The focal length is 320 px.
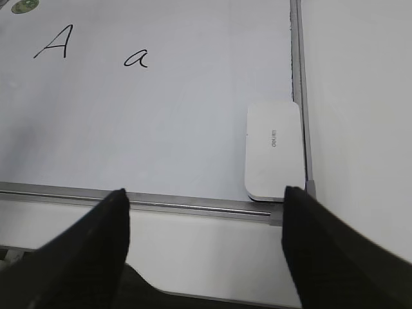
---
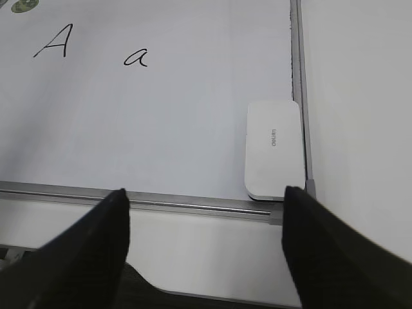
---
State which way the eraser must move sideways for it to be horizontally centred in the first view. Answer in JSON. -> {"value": "left"}
